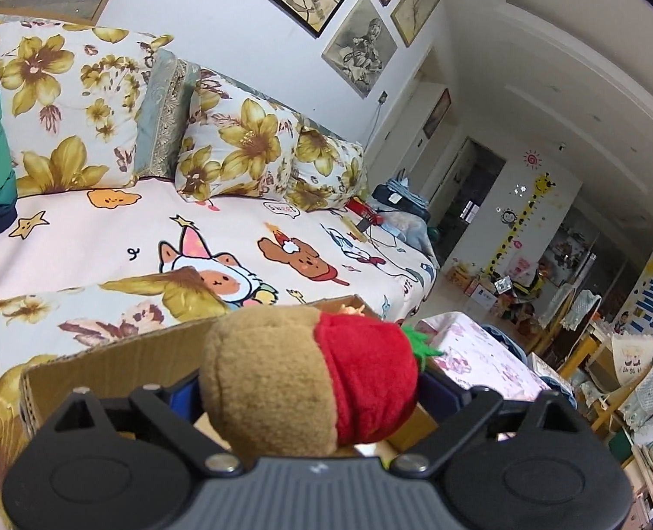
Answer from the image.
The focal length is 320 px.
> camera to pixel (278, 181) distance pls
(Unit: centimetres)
I'd estimate 104.7 cm.
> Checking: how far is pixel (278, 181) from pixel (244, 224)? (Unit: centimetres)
It comes to 28.2 cm.
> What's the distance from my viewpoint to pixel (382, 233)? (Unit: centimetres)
It's about 171.0 cm away.
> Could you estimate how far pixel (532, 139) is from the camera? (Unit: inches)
Its depth is about 120.8 in.
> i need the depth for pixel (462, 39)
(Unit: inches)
Pixel (462, 39) sits about 79.8 in away.
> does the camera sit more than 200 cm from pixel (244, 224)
no
